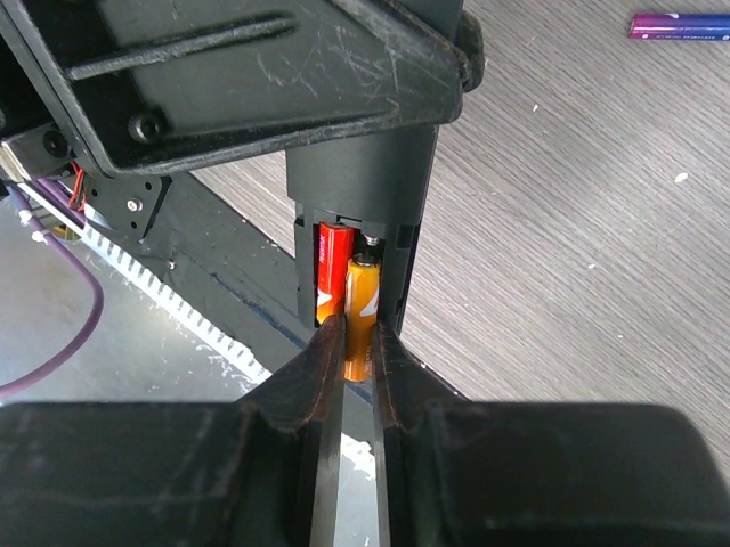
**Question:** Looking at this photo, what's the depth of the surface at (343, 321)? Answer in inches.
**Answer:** roughly 5.4 inches

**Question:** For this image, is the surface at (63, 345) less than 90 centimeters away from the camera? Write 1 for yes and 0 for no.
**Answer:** 1

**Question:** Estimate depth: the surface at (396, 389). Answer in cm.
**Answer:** roughly 8.5 centimeters

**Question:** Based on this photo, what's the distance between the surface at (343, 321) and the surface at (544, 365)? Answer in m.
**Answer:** roughly 0.202 meters

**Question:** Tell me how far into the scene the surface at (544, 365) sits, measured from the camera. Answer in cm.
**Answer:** roughly 29.0 centimeters

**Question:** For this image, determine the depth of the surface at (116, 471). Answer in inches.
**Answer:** roughly 1.2 inches

